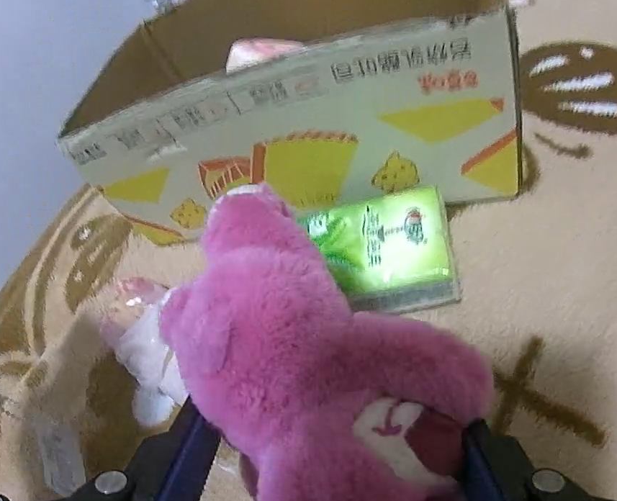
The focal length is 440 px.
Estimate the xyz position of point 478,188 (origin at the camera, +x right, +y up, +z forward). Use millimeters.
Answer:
(88, 33, 218)

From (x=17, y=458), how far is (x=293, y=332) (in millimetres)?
270

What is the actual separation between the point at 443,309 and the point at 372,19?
0.686 feet

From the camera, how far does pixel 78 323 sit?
29.1 centimetres

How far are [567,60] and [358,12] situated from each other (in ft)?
0.52

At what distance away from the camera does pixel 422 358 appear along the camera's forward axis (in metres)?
0.10

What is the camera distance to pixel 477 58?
0.508ft

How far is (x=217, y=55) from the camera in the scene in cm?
32.2

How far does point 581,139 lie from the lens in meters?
0.23

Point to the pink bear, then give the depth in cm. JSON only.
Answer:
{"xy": [315, 372], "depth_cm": 9.3}

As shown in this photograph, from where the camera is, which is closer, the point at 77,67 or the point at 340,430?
the point at 340,430

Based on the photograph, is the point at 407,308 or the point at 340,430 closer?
the point at 340,430

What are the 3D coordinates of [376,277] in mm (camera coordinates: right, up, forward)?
(30, -12, 190)

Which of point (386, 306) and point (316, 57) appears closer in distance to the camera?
point (316, 57)

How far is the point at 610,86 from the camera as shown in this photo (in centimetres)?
23.8

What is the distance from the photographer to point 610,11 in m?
0.30

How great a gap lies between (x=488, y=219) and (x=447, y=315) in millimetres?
59

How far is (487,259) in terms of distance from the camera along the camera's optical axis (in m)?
0.21
